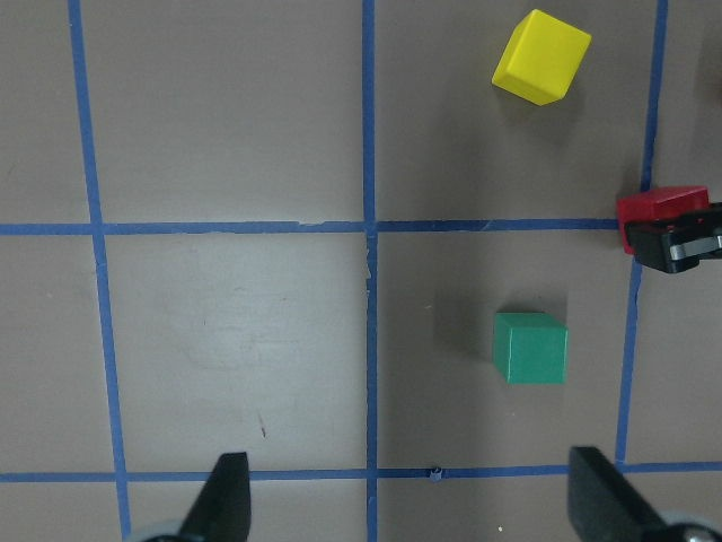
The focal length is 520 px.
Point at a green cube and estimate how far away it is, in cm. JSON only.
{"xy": [530, 339], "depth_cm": 43.0}
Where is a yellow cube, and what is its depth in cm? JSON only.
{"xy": [545, 50], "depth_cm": 38.7}
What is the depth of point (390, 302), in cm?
47.3
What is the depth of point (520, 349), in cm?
43.1
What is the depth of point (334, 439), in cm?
49.6
